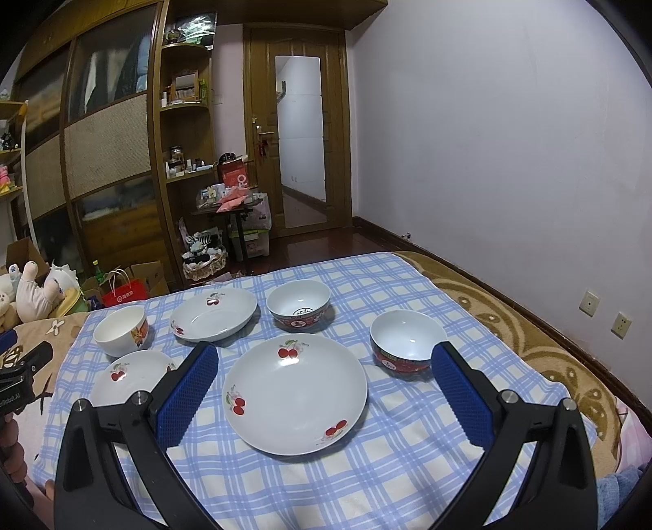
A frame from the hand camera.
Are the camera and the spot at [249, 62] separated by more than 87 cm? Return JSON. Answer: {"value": true}
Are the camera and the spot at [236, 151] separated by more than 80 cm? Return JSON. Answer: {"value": true}
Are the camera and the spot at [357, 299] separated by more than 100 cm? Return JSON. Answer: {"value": false}
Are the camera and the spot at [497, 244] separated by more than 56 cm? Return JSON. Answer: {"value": true}
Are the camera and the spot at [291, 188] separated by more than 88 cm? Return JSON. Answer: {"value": true}
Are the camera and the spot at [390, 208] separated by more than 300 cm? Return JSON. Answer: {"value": false}
